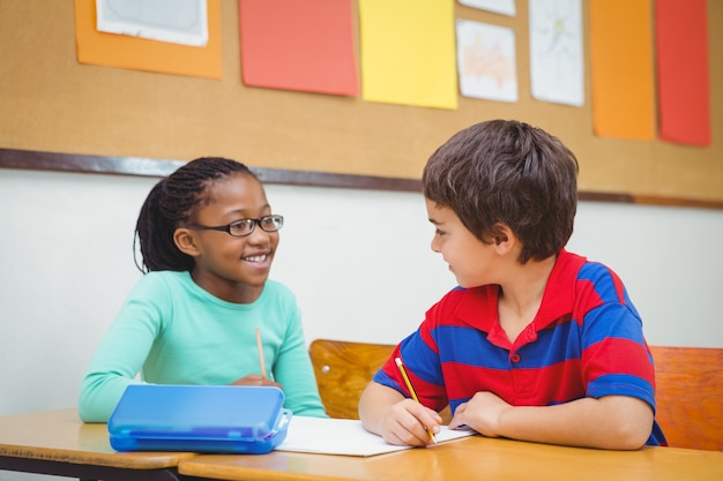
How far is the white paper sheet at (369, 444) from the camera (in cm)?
116.3
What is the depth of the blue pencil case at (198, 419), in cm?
106.2
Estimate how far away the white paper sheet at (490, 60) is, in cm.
260.0
